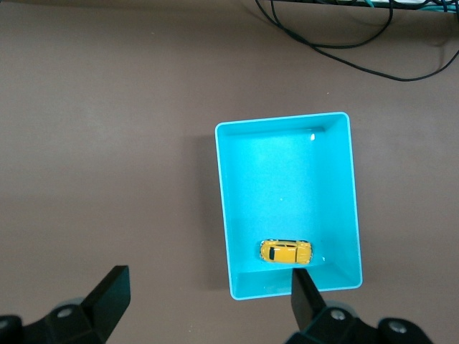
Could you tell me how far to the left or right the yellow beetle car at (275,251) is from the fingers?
Right: 10.3 centimeters.
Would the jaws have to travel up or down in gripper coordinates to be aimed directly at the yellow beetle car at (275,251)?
Down.
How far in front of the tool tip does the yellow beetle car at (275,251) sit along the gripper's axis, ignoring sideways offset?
38.5 centimeters.
